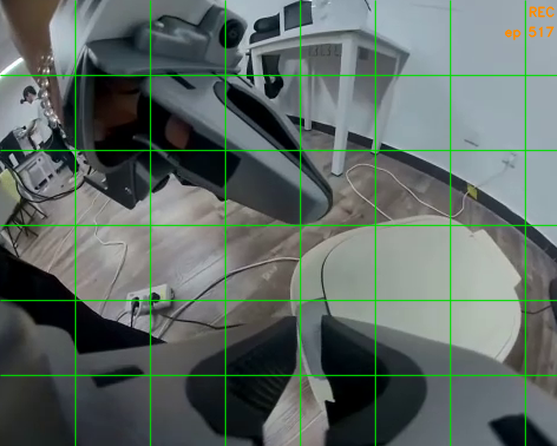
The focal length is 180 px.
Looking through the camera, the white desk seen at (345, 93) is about 28.7 inches away.
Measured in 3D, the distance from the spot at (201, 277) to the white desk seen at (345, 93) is 41.0 inches.
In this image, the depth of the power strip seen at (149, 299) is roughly 21.9 inches.
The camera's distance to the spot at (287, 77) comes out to 61.8 inches.
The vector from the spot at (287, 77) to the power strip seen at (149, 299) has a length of 82.5 inches.
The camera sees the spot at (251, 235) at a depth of 30.7 inches.
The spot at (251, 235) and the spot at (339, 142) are 27.3 inches apart.
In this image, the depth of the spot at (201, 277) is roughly 26.1 inches.
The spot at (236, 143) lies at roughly 2.7 inches from the camera.
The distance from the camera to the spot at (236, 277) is 25.4 inches.
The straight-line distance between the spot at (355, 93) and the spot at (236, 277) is 60.1 inches.
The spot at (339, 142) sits 36.2 inches from the camera.
